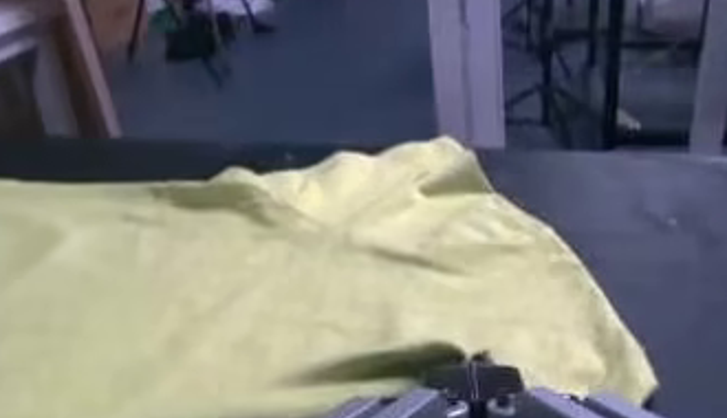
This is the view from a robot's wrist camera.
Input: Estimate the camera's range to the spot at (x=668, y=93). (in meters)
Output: 2.74 m
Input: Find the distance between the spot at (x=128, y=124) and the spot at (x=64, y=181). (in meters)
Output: 2.62 m
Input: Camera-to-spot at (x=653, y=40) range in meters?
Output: 3.27 m
